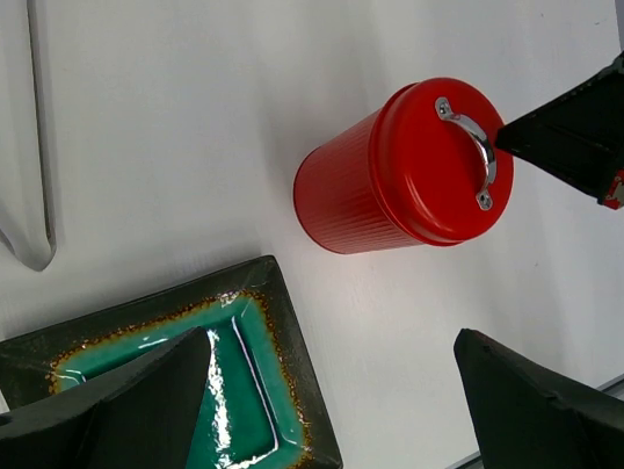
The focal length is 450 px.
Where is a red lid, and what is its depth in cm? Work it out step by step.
Position in the image: (428, 167)
Edges: (419, 83), (461, 240)
Span in the image = √((461 - 419)² + (240 - 83)²) = 163 px
Actual span ≈ 10.0 cm
Depth = focal length · actual span / span in the image = 450 · 10.0 / 163 = 27.6 cm
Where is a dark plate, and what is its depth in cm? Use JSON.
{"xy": [263, 447], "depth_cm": 38.4}
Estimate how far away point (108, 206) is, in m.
0.34
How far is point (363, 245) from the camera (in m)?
0.37
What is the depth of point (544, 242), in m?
0.56
